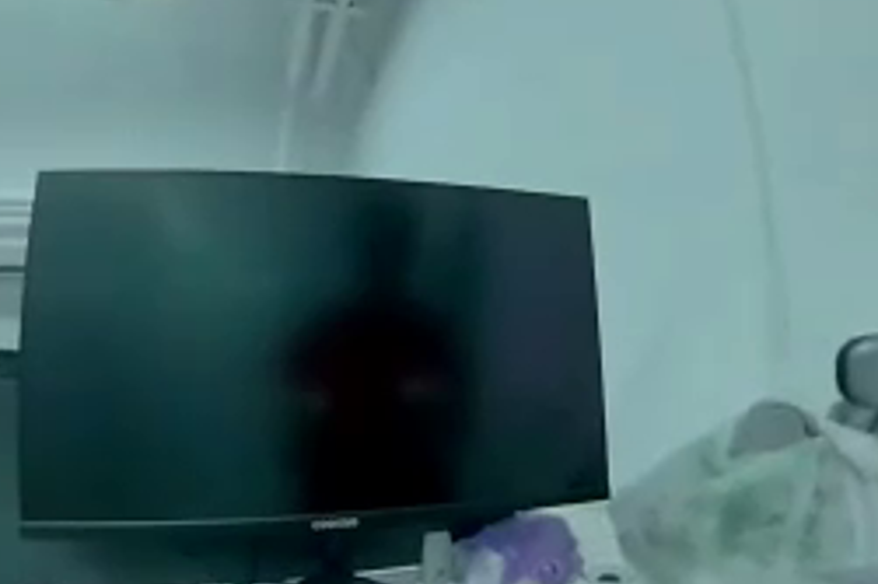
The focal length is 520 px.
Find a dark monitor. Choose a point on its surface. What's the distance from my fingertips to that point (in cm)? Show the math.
Where the fingertips would meet: at (488, 578), depth ≈ 11.0 cm
Dark monitor: at (309, 358), depth ≈ 50.4 cm
Ahead = object depth − fingertip depth = 50.4 − 11.0 = 39.4 cm
Right of the fingertips ≈ -14.8 cm
Down from the fingertips ≈ -3.2 cm
Total distance = √(ahead² + right² + down²) = √(39.4² + (-14.8)² + (-3.2)²) = 42.2 cm
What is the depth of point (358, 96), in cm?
312.0
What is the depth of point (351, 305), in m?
0.522
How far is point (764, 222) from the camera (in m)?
0.604
